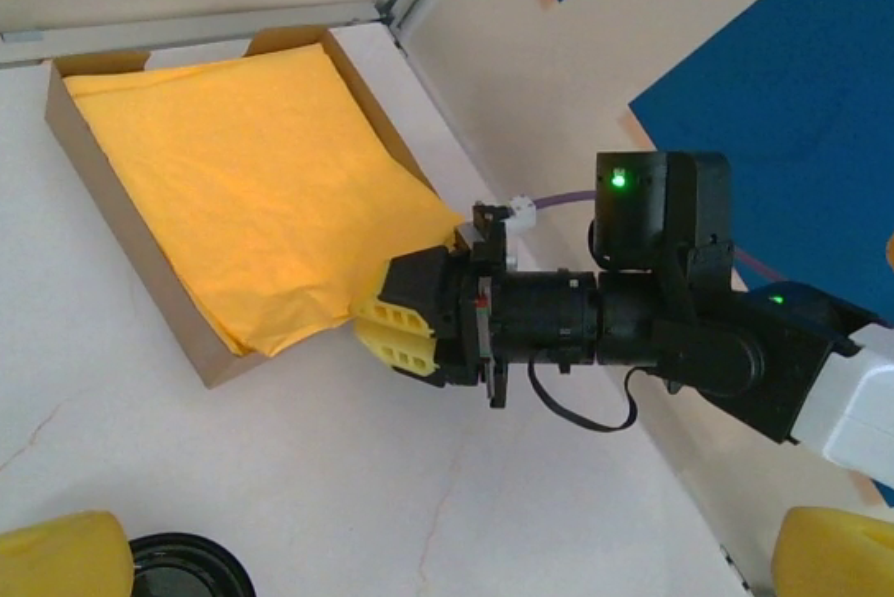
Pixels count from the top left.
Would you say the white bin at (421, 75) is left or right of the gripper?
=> Not in the image.
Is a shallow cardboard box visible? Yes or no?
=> Yes.
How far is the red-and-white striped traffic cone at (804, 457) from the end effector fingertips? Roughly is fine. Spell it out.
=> Not found.
